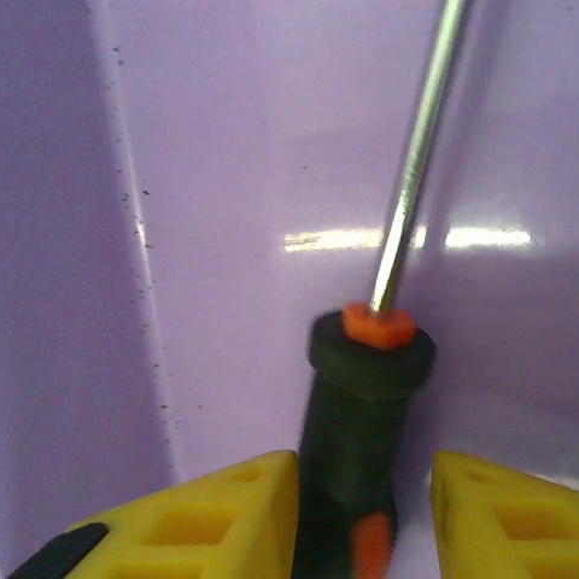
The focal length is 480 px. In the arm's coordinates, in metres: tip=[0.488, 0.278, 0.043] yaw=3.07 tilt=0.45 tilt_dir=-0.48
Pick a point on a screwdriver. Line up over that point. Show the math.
Screwdriver: at (362, 398)
Where the gripper would land: (365, 473)
Error right in the image ≈ 0.003 m
Error up in the image ≈ 0.020 m
Image right, in the arm's axes = (cos(yaw), sin(yaw)) = (cos(3.07), sin(3.07)) = (-0.997, 0.072)
Image up, in the arm's axes = (-sin(yaw), cos(yaw)) = (-0.072, -0.997)
Move = error right · image right + error up · image up = 0.003 · (-0.997, 0.072) + 0.020 · (-0.072, -0.997) = (-0.004, -0.020) m
Target = tip + move = (0.488, 0.278) + (-0.004, -0.020) = (0.484, 0.258) m
Length of the move = √((-0.004)² + (-0.020)²) = 0.02040 m
Lined up to begin with (within 0.02 m)? 0.02040 ≥ 0.02, so no
